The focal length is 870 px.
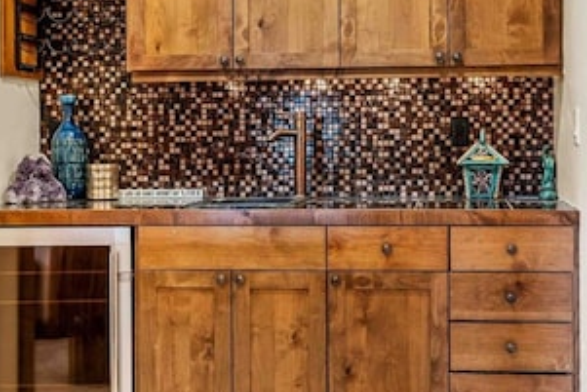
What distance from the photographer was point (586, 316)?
2.76 metres

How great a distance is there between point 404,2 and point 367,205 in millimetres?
786

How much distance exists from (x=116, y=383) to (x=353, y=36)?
1513 mm

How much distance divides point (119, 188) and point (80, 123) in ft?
1.06

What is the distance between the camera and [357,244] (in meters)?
2.96

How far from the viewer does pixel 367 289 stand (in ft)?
9.75

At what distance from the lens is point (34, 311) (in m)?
3.05

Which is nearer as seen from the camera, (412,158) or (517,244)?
(517,244)

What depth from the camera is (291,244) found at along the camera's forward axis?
2.99 m

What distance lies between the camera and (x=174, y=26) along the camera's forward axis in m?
3.29

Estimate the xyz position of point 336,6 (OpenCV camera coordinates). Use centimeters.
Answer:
(16, -71, 323)

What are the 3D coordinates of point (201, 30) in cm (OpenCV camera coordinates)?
(-35, -63, 329)

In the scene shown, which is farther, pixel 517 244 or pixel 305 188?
pixel 305 188

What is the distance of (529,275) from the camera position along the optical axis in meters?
2.91

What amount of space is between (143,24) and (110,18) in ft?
1.35

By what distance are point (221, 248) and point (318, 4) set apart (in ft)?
3.24

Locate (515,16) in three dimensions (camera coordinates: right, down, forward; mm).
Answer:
(817, -659, 3165)

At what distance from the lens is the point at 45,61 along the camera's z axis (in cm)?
370

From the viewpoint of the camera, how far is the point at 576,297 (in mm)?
2889

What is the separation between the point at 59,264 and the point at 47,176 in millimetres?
554
